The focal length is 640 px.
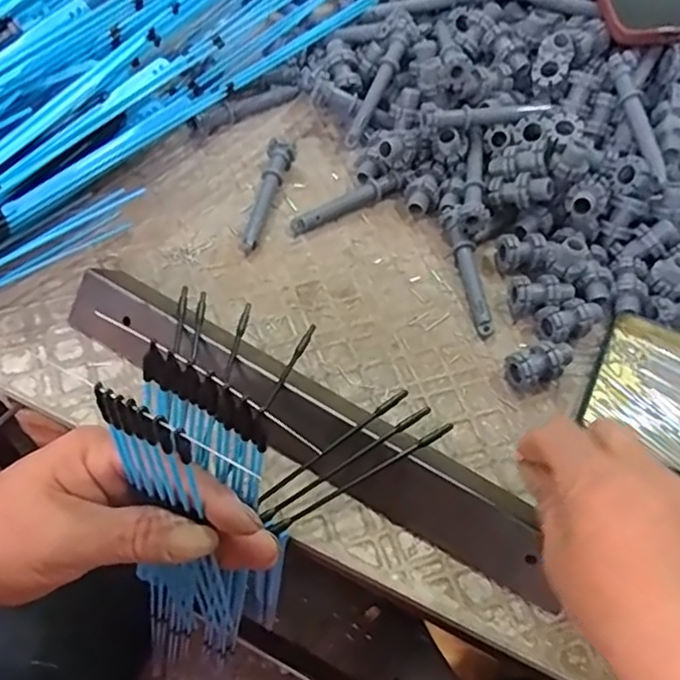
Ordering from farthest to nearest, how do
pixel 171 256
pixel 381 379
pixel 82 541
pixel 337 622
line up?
pixel 337 622
pixel 171 256
pixel 381 379
pixel 82 541

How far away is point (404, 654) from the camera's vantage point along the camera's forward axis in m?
1.011

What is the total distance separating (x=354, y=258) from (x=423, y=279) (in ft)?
0.156

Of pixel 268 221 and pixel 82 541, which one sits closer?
pixel 82 541

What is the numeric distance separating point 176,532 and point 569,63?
413mm

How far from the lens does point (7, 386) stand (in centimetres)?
35.5

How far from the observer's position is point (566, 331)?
39.2 cm

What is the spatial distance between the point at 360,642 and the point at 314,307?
0.815 m

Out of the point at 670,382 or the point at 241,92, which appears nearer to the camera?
the point at 670,382

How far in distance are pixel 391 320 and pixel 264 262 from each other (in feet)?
0.303

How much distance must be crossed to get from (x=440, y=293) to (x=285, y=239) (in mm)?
109

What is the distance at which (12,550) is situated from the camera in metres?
0.229

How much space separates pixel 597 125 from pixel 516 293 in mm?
148

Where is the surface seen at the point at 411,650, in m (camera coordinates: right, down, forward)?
(0.118, 0.511, 1.014)

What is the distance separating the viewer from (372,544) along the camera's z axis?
0.322m

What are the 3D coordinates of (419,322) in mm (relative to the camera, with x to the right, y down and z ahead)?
(50, -10, 409)

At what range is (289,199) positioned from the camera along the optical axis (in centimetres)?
46.1

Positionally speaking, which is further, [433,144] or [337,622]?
[337,622]

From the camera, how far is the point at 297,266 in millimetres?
426

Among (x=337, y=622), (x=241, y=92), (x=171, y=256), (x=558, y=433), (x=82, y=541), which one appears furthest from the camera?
(x=337, y=622)

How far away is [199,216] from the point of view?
1.459ft

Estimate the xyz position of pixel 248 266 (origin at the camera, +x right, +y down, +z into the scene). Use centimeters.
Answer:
(-6.0, -4.7, 42.2)

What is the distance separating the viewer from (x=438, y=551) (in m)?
0.325
